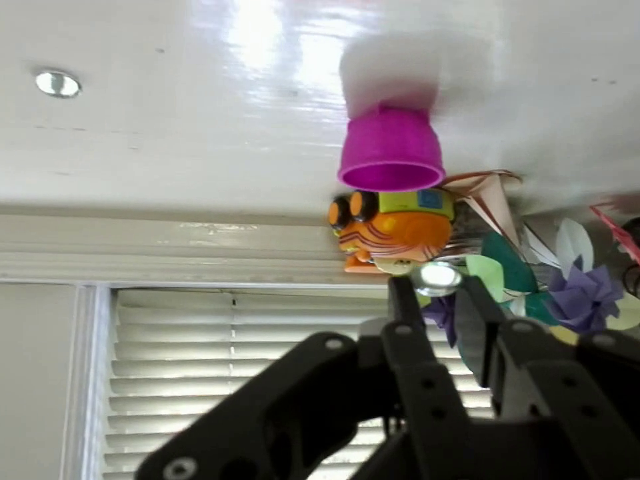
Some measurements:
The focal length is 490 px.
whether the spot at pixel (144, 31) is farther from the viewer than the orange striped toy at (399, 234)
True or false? false
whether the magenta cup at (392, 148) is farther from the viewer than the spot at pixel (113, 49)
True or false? true
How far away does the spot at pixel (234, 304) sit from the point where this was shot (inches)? 23 in
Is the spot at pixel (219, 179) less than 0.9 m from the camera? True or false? true
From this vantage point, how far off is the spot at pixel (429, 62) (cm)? 21 cm
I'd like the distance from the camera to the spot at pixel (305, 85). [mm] 236 mm
